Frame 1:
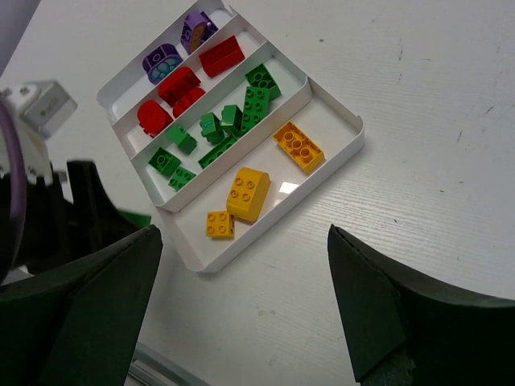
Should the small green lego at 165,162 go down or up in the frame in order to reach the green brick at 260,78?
up
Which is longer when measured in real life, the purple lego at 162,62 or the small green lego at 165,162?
purple lego
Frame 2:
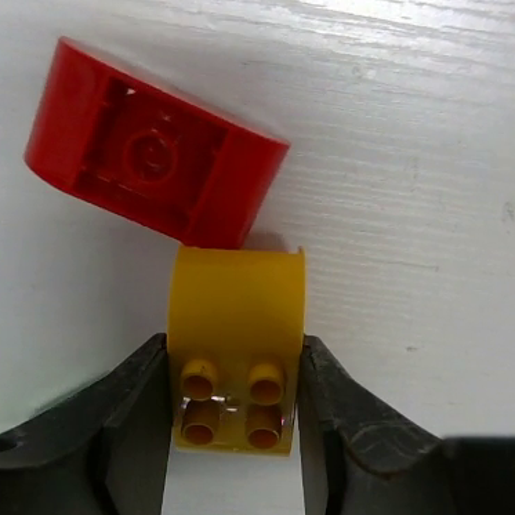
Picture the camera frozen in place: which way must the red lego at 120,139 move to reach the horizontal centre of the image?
right
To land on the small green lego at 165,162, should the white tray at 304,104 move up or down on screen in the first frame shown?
down
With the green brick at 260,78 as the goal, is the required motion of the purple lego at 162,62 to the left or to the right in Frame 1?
right
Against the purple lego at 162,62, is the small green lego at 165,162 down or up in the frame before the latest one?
down
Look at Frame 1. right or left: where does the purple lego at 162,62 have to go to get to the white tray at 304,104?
right
